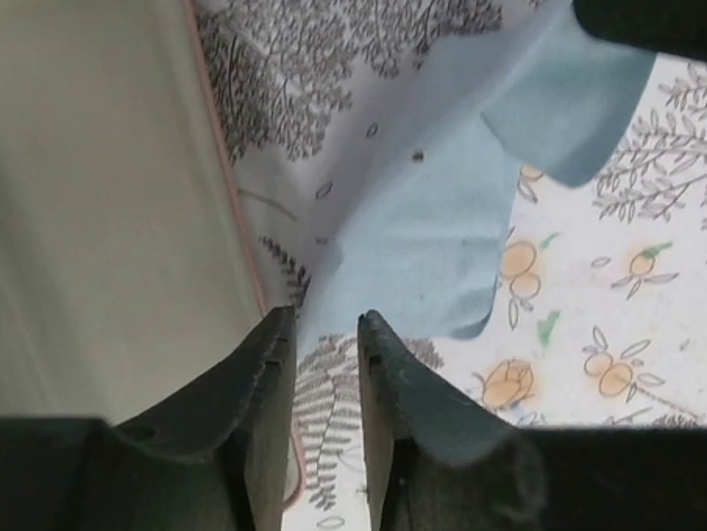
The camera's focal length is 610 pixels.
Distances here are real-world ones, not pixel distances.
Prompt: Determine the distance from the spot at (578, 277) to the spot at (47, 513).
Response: 0.183 meters

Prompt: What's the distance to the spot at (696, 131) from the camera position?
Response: 0.184 meters

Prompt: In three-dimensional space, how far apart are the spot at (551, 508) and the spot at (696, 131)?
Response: 0.184 meters

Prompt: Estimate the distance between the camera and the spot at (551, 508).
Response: 0.035 meters

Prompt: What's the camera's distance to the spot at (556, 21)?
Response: 0.131 meters

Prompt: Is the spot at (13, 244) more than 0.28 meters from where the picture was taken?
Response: No

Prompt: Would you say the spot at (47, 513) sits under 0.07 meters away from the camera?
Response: Yes

